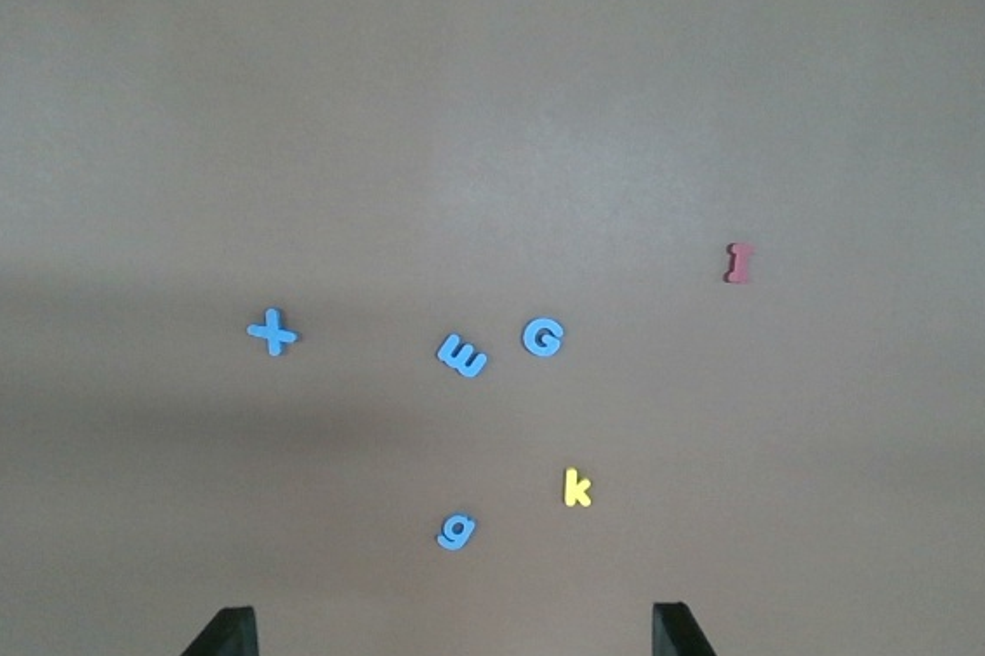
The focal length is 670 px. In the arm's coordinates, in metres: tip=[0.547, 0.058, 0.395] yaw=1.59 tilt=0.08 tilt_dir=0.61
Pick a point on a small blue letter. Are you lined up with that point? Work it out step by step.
Small blue letter: at (544, 332)
Spot straight below the gripper: (460, 356)
Error right in the image ≈ 0.069 m
Error up in the image ≈ 0.018 m
Image right, in the arm's axes = (cos(yaw), sin(yaw)) = (cos(1.59), sin(1.59)) = (-0.019, 1.000)
Image up, in the arm's axes = (-sin(yaw), cos(yaw)) = (-1.000, -0.019)
Move = error right × image right + error up × image up = 0.069 × (-0.019, 1.000) + 0.018 × (-1.000, -0.019) = (-0.019, 0.069) m
Goal = tip + move = (0.547, 0.058) + (-0.019, 0.069) = (0.528, 0.127) m
Distance to move = √((-0.019)² + 0.069²) = 0.072 m
Lined up (within 0.02 m)? 0.072 ≥ 0.02, so no
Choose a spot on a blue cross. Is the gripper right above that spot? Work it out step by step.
Blue cross: at (271, 332)
Spot straight below the gripper: (460, 356)
Error right in the image ≈ -0.148 m
Error up in the image ≈ 0.023 m
Image right, in the arm's axes = (cos(yaw), sin(yaw)) = (cos(1.59), sin(1.59)) = (-0.019, 1.000)
Image up, in the arm's axes = (-sin(yaw), cos(yaw)) = (-1.000, -0.019)
Move = error right × image right + error up × image up = -0.148 × (-0.019, 1.000) + 0.023 × (-1.000, -0.019) = (-0.020, -0.148) m
Goal = tip + move = (0.547, 0.058) + (-0.020, -0.148) = (0.527, -0.090) m
Distance to move = √((-0.020)² + (-0.148)²) = 0.149 m
Lined up (within 0.02 m)? 0.149 ≥ 0.02, so no
